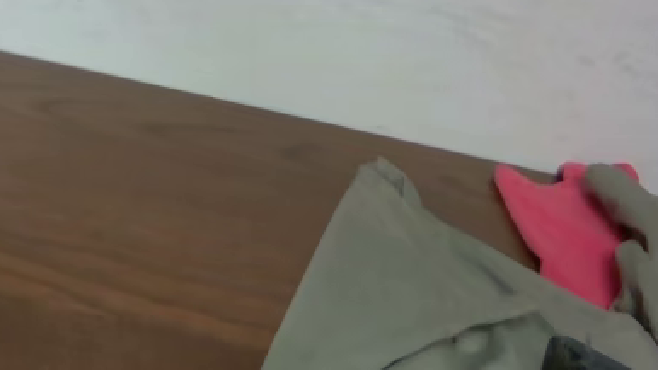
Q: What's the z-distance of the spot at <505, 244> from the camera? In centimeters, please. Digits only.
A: 48.4
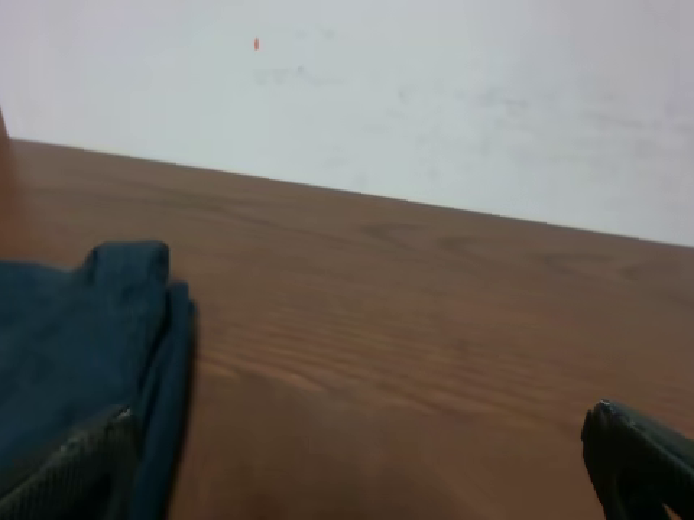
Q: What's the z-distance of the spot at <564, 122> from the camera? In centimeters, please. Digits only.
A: 52.6
